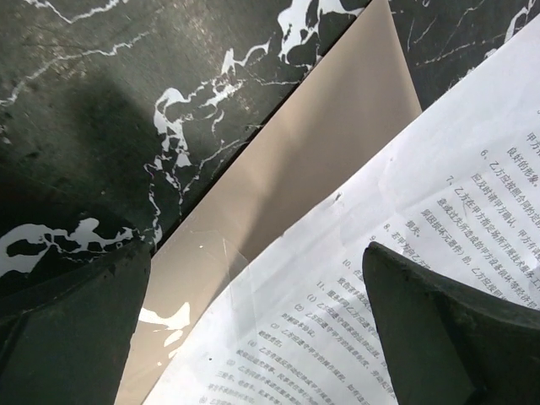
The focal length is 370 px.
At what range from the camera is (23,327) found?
70 mm

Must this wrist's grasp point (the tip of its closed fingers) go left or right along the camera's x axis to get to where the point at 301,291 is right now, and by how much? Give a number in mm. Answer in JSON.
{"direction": "right", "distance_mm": 23}

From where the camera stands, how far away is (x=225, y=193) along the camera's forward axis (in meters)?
0.164

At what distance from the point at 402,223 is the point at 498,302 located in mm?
93

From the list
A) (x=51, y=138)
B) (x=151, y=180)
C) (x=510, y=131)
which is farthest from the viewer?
(x=510, y=131)

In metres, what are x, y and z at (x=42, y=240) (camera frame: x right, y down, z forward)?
(-0.078, 0.013, 0.122)

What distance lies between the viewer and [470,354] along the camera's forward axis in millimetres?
76

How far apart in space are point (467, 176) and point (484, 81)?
42mm

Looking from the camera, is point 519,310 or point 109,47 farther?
point 109,47

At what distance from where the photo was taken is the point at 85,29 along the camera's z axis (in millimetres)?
110

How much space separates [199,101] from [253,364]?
147 millimetres

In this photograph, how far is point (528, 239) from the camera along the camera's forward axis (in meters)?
0.180

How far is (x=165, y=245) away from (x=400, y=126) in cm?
16.3

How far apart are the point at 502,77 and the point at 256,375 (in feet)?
0.627

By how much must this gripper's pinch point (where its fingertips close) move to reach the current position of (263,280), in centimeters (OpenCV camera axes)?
(0.3, 2.1, 4.0)

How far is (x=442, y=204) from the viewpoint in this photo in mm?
174

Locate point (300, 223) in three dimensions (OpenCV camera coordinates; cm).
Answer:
(1.5, 1.0, 18.5)

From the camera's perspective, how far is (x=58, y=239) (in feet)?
0.412

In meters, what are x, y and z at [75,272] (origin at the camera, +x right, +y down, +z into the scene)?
(-0.057, 0.020, 0.104)

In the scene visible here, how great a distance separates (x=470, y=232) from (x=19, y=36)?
195 millimetres

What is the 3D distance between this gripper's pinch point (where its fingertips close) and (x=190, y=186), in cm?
3.7

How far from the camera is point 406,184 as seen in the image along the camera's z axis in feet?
0.560

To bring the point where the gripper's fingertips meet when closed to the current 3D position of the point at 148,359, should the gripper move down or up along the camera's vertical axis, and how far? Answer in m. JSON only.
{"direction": "down", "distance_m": 0.055}

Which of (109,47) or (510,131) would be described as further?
(510,131)

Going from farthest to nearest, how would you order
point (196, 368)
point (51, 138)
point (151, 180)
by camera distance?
point (196, 368) > point (151, 180) > point (51, 138)

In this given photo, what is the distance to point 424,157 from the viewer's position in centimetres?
16.5

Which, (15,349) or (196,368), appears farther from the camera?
(196,368)
